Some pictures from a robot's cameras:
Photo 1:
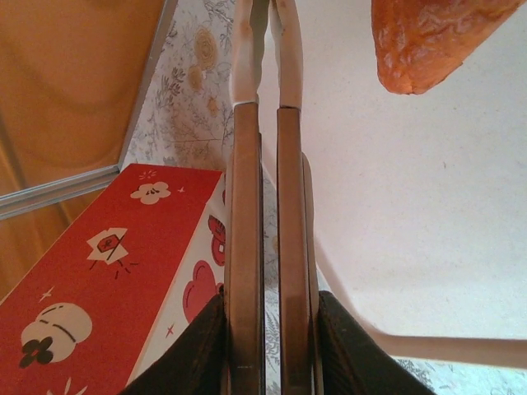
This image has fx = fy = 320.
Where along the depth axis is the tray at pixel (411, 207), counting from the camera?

~0.20 m.

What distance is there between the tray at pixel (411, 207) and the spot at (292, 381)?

~0.16 m.

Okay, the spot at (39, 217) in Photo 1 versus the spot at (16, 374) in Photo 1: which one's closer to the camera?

The spot at (16, 374) in Photo 1.

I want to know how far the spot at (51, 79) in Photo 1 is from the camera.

~0.41 m.

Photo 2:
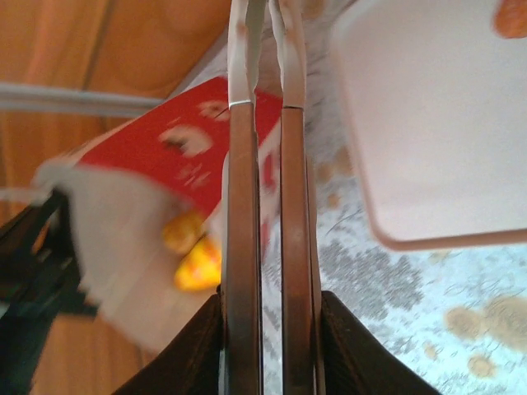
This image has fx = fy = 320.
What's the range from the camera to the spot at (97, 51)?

~0.59 m.

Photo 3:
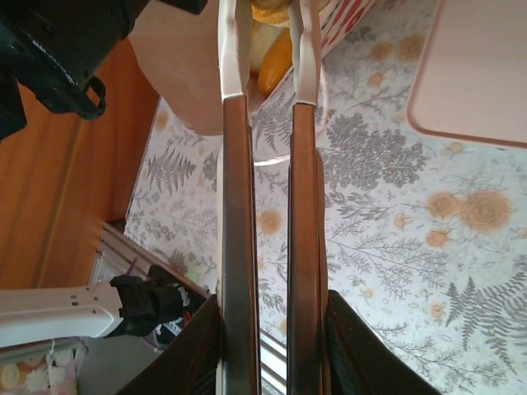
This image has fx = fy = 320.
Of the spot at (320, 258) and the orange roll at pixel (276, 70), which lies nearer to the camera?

The spot at (320, 258).

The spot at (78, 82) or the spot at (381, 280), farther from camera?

The spot at (381, 280).

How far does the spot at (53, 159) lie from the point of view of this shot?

~0.65 m.

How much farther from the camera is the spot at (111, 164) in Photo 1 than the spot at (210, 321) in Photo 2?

0.68 m.

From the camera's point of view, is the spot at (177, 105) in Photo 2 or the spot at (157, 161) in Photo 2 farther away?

The spot at (177, 105) in Photo 2.

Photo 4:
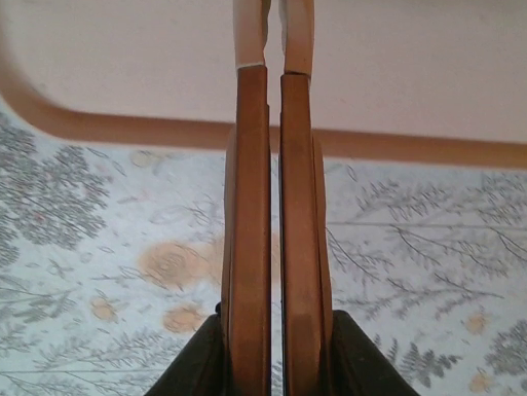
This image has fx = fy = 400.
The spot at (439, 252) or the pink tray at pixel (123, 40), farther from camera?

The spot at (439, 252).

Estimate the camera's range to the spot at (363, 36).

~0.17 m.

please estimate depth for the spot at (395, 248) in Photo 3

~0.39 m.

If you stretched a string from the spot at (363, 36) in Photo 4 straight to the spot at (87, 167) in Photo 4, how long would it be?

~0.14 m.

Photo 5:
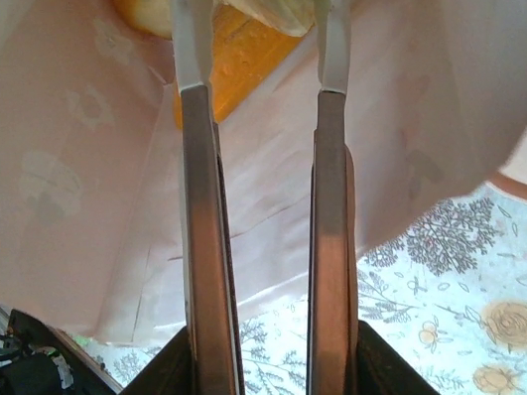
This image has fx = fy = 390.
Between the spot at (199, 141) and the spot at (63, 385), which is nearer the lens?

The spot at (199, 141).

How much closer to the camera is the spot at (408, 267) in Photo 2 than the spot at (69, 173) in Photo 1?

0.36 m.

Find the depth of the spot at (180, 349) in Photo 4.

~0.24 m.

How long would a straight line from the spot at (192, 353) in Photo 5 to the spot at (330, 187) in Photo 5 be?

~0.05 m.

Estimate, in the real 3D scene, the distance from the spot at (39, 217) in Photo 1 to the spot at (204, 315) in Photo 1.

~0.78 m.

